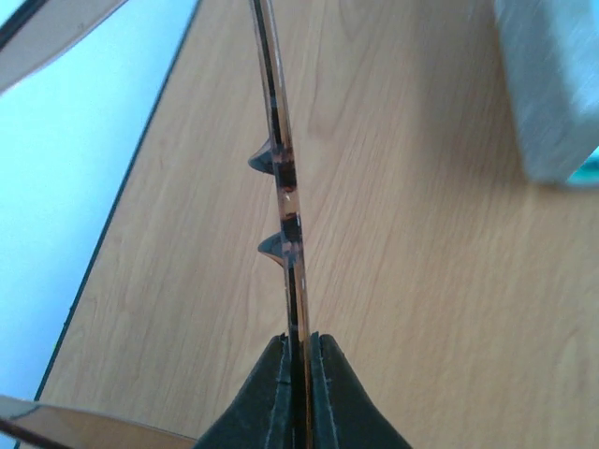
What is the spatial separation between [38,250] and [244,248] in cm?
21.6

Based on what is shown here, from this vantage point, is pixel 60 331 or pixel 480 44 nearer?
pixel 480 44

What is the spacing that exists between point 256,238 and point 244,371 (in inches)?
3.75

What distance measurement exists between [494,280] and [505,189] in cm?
5.4

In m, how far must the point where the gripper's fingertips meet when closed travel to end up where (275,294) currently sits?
0.164

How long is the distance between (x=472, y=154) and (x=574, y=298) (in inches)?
3.84

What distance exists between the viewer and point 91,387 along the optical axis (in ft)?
1.008

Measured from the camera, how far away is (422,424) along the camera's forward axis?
0.196 metres

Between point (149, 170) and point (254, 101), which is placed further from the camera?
point (149, 170)

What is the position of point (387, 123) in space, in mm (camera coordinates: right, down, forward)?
(64, -72, 259)

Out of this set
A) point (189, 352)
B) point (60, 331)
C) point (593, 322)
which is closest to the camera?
point (593, 322)

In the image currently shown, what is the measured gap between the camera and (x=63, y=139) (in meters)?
0.346

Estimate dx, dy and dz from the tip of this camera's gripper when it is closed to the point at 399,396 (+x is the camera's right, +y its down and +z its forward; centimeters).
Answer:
(5.7, 6.1, 11.0)

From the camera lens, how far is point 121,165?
0.403 meters

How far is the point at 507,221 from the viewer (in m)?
0.207

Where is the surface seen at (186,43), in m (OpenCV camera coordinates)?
(-0.118, -0.196, 0.392)

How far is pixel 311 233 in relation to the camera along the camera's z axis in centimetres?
26.0

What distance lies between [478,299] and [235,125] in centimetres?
23.5

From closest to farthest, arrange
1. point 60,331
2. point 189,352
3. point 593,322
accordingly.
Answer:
point 593,322
point 189,352
point 60,331

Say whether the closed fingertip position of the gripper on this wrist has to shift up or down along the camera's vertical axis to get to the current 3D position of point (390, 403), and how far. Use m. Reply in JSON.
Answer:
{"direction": "down", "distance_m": 0.066}

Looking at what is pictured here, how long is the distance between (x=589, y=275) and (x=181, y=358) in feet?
0.868

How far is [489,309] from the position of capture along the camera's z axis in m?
0.199

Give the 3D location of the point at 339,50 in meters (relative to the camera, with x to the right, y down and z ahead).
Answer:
(0.035, -0.142, 0.297)

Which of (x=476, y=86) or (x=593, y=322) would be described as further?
(x=476, y=86)

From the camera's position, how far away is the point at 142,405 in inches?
11.00

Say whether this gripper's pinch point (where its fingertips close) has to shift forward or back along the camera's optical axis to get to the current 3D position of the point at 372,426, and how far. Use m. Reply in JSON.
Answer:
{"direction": "back", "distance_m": 0.041}

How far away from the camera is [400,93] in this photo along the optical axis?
26.2 cm
